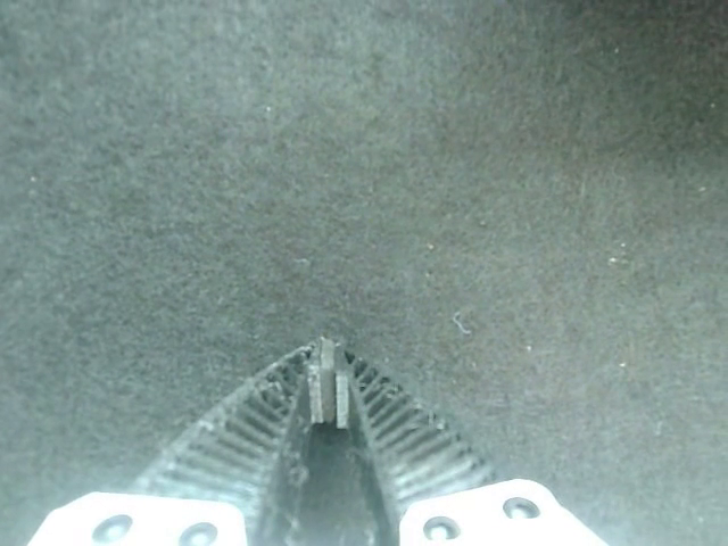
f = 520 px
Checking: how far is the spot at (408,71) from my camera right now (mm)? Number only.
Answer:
129
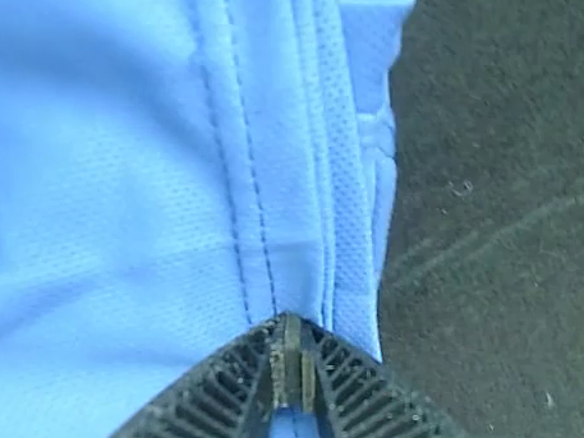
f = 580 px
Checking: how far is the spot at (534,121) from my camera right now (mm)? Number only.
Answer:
170
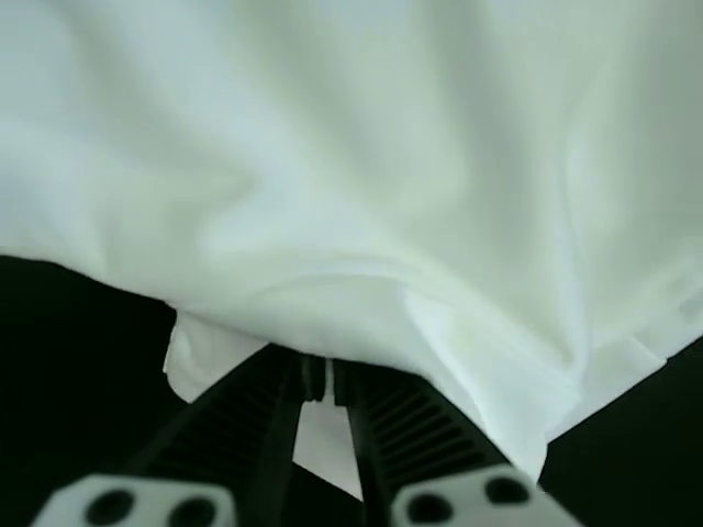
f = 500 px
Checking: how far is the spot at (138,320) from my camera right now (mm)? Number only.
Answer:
153
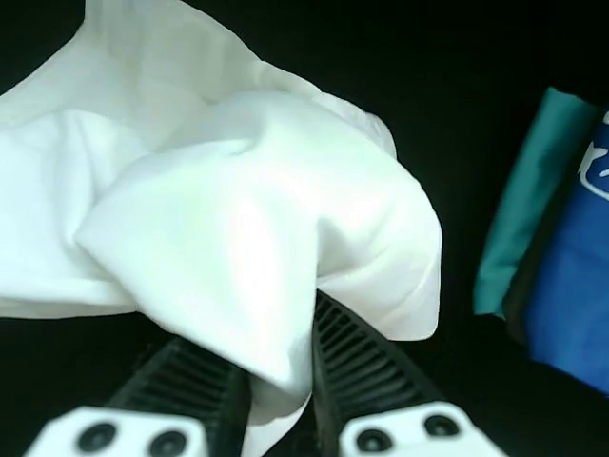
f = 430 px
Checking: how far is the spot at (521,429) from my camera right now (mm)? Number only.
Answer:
297
